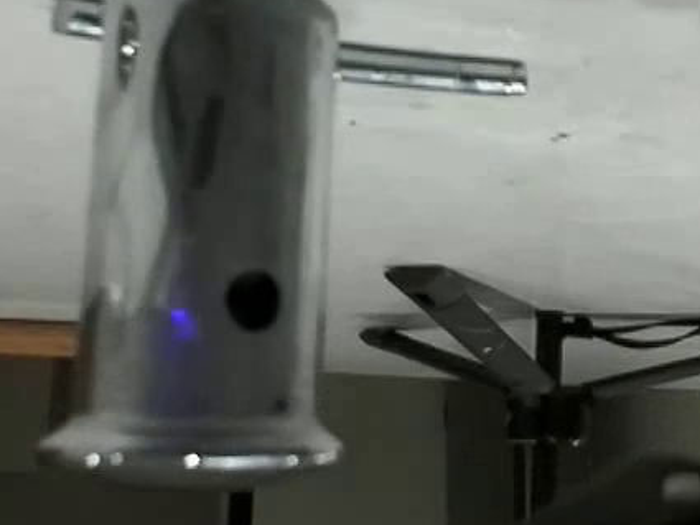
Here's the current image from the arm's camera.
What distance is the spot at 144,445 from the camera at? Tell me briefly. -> Roughly 0.150 meters.
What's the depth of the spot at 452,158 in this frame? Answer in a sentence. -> The camera is 0.334 meters from the spot at 452,158.
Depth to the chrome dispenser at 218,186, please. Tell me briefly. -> Depth: 0.157 meters.
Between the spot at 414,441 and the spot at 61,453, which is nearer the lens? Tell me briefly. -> Should be the spot at 61,453.
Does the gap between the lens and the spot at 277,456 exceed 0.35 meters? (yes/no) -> No.
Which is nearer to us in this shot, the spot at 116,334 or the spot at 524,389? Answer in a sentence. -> I'd say the spot at 116,334.
